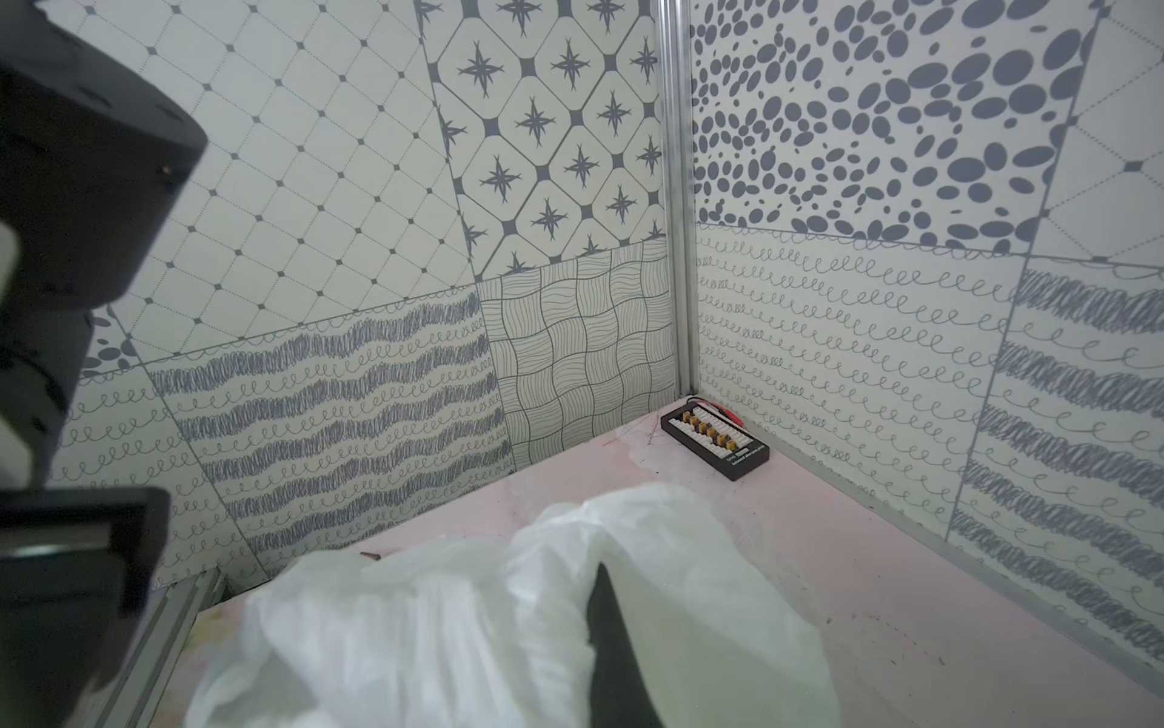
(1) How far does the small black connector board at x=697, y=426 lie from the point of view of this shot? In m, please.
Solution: 0.592
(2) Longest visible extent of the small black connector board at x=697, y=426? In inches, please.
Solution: 5.5
